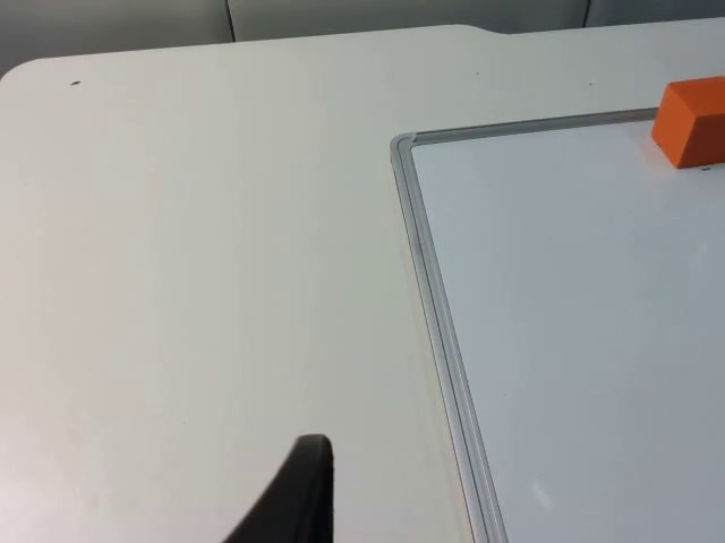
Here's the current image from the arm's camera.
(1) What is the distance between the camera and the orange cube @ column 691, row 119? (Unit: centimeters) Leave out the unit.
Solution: 53.3
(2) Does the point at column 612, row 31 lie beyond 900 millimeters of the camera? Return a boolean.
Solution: False
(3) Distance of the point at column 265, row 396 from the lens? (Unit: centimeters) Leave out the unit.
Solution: 44.4
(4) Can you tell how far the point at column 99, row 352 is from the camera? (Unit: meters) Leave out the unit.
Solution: 0.470
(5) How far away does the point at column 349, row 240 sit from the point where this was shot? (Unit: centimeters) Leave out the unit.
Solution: 53.6
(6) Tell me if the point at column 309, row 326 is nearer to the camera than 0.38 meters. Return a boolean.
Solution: False
